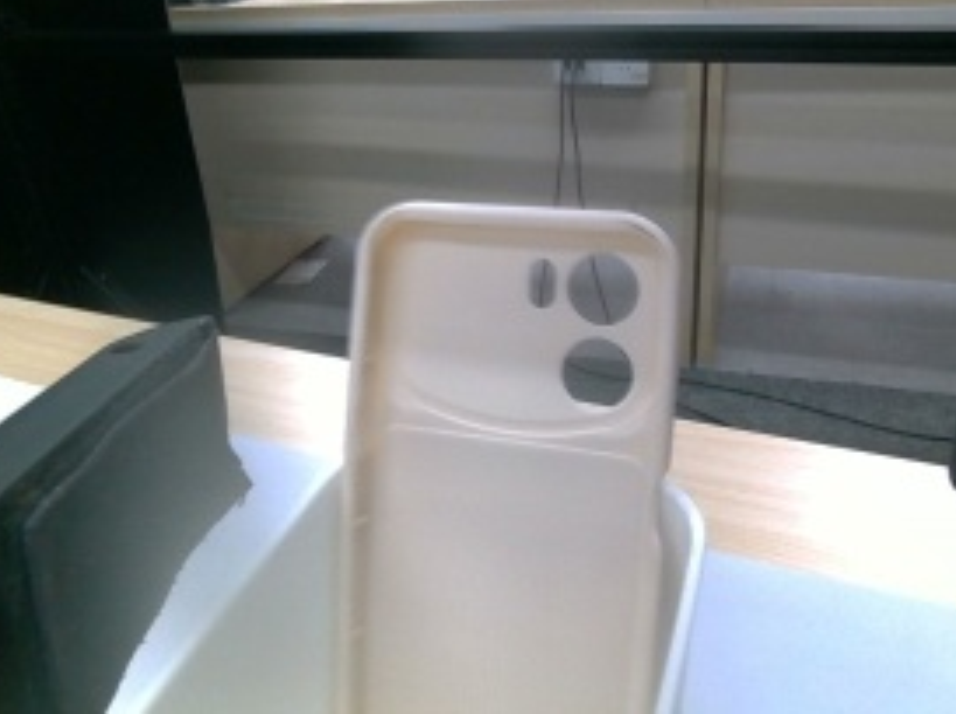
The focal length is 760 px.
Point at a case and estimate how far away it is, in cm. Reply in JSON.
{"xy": [523, 537], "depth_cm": 19.7}
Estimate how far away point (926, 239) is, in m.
1.29
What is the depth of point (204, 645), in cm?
15.4
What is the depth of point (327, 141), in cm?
160.2
